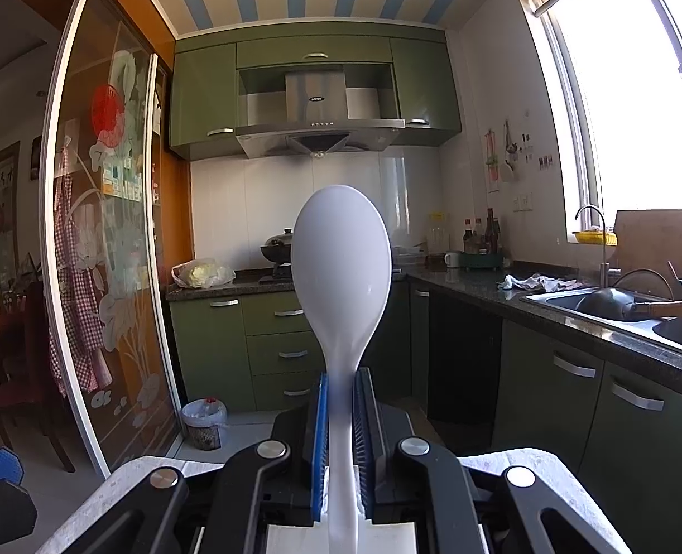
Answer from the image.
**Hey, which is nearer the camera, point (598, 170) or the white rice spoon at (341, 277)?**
white rice spoon at (341, 277)

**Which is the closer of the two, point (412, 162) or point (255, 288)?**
point (255, 288)

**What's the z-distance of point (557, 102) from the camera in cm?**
120

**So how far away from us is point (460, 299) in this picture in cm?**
118

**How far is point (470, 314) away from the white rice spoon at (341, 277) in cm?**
110

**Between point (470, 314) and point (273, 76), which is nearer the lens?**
point (470, 314)

